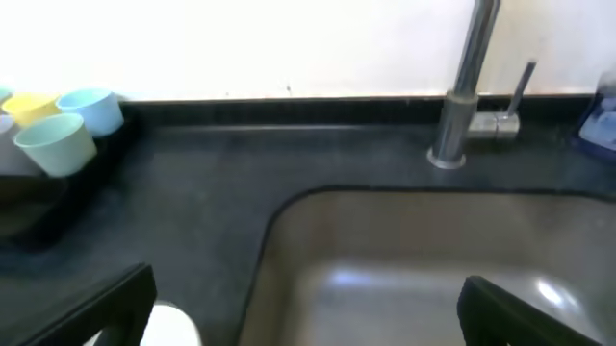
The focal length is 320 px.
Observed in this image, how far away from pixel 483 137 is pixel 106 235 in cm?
44.7

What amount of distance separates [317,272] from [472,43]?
0.989 ft

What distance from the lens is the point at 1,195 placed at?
39.9 centimetres

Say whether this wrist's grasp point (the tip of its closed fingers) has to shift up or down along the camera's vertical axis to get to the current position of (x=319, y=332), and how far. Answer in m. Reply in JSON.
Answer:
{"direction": "down", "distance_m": 0.129}

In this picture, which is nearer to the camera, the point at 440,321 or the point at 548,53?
the point at 440,321

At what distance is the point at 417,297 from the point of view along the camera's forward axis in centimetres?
33.9

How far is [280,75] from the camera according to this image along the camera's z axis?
1.491 feet

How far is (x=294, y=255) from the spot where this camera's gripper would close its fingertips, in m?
0.278

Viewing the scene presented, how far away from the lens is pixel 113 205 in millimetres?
389

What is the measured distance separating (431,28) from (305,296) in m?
0.365

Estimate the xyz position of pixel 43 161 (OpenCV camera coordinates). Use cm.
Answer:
(-31.6, -1.8, 37.2)

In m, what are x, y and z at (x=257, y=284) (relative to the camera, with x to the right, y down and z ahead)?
(-0.048, 0.102, 0.296)

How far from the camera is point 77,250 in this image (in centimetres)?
34.5

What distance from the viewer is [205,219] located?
0.359 meters

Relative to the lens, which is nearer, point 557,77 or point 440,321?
point 440,321

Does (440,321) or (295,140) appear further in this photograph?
(295,140)

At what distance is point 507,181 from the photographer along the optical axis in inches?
14.11

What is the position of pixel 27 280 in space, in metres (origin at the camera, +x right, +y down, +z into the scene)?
(-0.293, 0.108, 0.325)

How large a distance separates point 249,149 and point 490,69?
347 mm

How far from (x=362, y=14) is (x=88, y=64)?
0.409m

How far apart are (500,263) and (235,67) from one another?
42.8 centimetres

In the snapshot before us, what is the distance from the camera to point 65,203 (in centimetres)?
36.3

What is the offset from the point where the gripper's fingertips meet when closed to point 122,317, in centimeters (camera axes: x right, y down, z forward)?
(-4.9, 0.8, -1.6)

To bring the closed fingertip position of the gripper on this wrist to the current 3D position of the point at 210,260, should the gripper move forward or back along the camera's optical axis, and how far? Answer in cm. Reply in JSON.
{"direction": "forward", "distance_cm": 22.1}

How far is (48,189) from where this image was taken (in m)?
0.378
